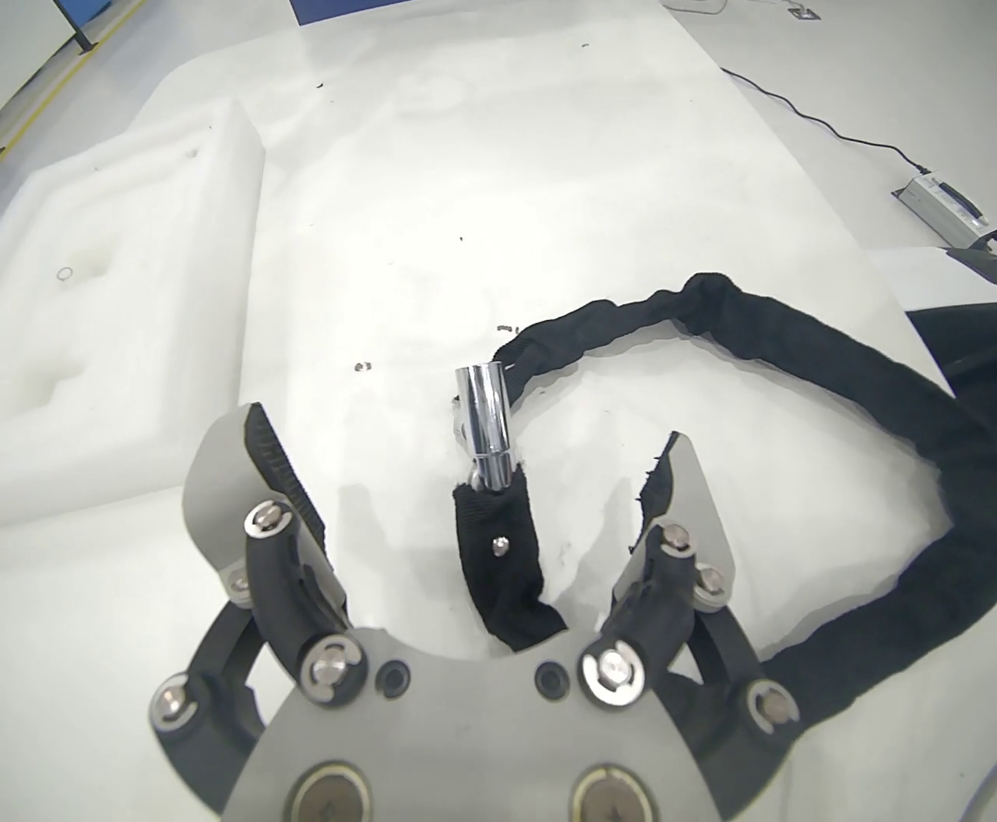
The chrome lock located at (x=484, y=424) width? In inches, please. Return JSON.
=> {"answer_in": 0.7}
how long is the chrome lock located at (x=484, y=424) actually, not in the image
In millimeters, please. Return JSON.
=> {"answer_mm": 47}
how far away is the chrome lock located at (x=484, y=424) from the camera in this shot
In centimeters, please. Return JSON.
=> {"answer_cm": 13.4}
